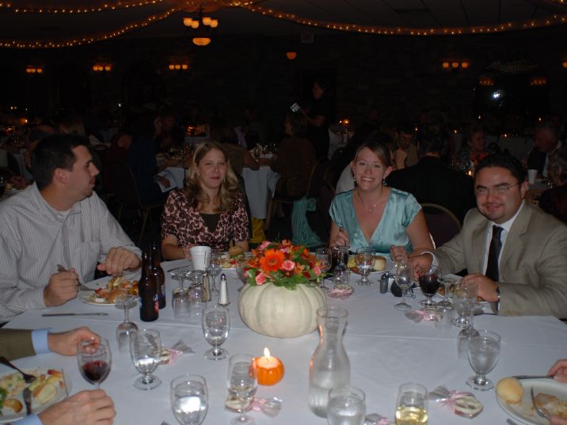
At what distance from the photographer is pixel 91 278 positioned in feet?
8.92

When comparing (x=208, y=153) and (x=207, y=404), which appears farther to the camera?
(x=208, y=153)

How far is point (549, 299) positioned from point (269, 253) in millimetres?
1142

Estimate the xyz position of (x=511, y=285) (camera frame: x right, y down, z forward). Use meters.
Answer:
(0.89, 0.28, 2.03)

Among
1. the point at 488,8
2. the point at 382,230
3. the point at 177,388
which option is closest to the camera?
the point at 177,388

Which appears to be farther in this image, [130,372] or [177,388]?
[130,372]

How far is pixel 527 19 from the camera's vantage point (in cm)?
1121

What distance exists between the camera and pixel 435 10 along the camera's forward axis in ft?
33.1

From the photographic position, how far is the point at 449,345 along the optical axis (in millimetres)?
1762

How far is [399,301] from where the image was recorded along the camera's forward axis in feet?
7.08

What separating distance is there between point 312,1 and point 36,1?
4.87m

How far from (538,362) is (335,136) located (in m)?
10.2

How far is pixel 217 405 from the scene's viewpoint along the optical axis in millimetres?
1398

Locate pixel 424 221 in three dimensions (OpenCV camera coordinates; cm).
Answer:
(82, 6, 304)

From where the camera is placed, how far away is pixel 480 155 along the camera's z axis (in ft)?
21.4

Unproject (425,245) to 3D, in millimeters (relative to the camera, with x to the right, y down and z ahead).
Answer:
(818, 191, 2998)

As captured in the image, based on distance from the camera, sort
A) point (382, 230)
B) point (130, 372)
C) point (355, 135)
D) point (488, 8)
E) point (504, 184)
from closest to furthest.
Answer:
point (130, 372) < point (504, 184) < point (382, 230) < point (355, 135) < point (488, 8)

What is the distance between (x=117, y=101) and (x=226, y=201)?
566 inches

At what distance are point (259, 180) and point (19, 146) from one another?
4229 mm

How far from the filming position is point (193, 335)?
5.97ft

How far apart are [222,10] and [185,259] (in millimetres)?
9425

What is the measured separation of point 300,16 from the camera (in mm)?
11311

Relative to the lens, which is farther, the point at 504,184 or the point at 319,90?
the point at 319,90
